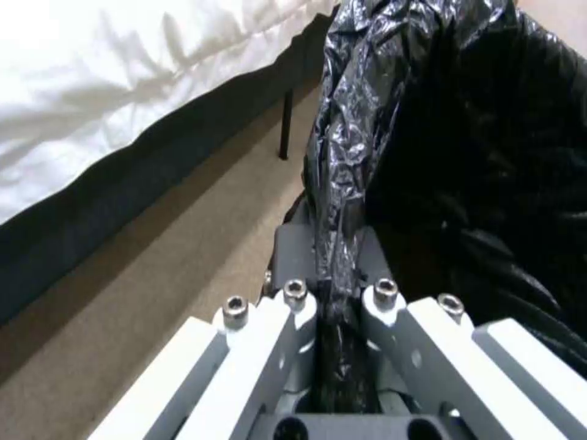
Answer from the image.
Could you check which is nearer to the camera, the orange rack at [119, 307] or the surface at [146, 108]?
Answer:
Not in the image.
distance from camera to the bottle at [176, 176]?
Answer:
Not in this picture.
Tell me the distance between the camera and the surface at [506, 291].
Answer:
0.197 metres.
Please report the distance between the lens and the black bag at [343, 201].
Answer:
0.106 metres.
